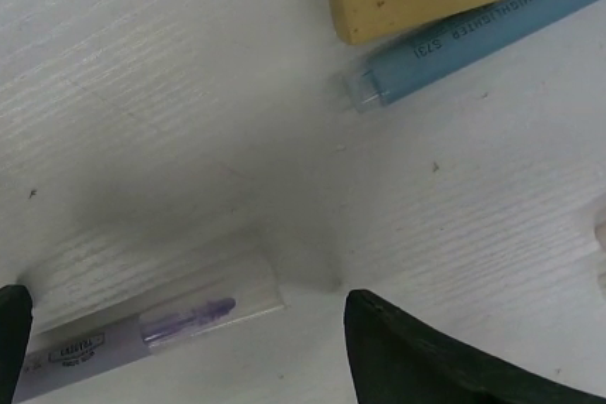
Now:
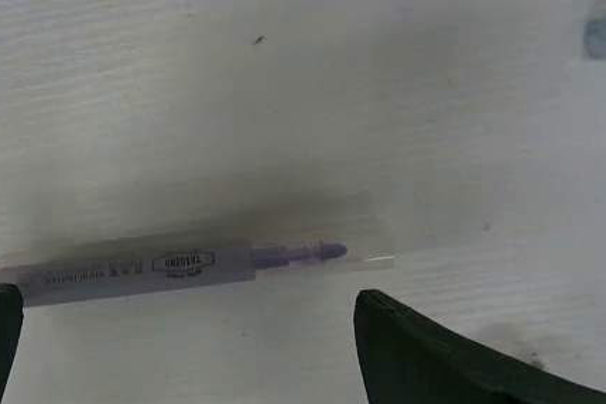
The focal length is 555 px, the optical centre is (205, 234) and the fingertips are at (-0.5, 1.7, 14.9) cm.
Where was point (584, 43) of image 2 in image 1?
[346, 98]
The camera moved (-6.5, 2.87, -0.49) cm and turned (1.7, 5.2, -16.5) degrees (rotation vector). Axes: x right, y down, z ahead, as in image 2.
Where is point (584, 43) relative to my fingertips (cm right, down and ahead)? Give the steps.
In image 1: (346, 98)
Lens distortion: small
Corrected for the turn = (346, 98) rotated by (-1.7, -5.2, 16.5) degrees = (323, 155)
Disparity in x = 323 - 584 = -261 px
Pixels from centre = 323 - 205 = 118 px
Depth = (focal length * move right - pixels from centre * move ahead) / disparity = (555 * (-6.5) - 118 * (-0.49)) / (-261) = (-3607.5 - (-57.82)) / (-261) = -3549.68 / (-261) = 13.6 cm
Right of the camera: about 9.4 cm
Down from the camera: about -4.8 cm
Offset = (right, down, depth) - fingertips = (9.4, -4.8, 13.6) - (-0.5, 1.7, 14.9) = (9.9, -6.5, -1.3) cm
Would closing now pinch that exact spot? no
